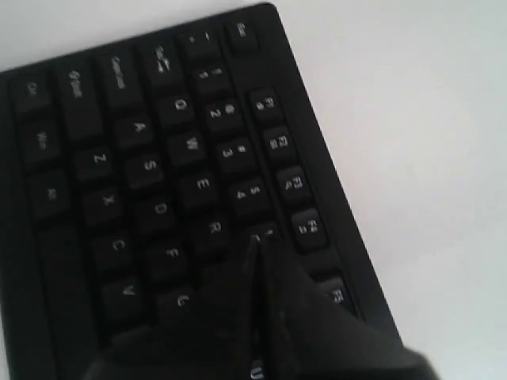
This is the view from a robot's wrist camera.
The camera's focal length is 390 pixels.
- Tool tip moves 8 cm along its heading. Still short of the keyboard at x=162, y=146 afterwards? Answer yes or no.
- No.
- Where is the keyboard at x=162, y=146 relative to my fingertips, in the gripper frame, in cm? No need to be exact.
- Shift 4 cm left, 3 cm up and 6 cm forward.
